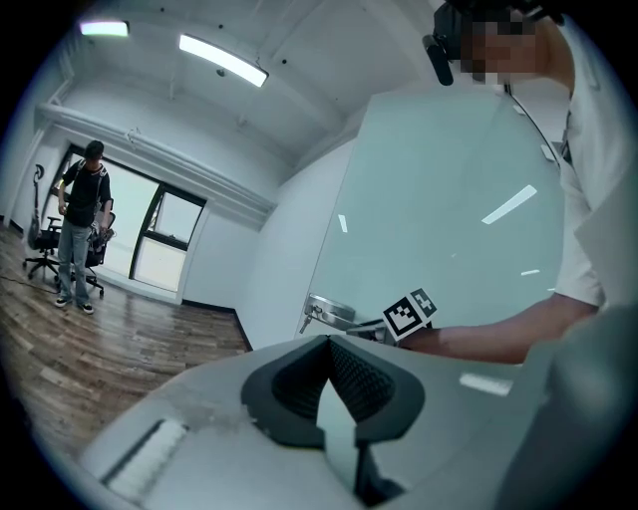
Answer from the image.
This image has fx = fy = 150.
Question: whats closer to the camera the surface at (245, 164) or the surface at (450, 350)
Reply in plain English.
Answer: I'd say the surface at (450, 350).

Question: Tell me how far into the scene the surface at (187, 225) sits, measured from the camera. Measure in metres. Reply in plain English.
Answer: Looks like 2.01 m.

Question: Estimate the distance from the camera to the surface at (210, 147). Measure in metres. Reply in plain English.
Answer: Somewhere near 1.78 m.

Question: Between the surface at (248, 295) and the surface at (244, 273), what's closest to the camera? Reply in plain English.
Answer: The surface at (248, 295), by the look of it.

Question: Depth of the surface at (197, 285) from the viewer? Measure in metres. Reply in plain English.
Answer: The camera is 2.04 m from the surface at (197, 285).

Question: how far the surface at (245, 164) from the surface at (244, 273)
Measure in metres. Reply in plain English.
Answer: roughly 1.93 m

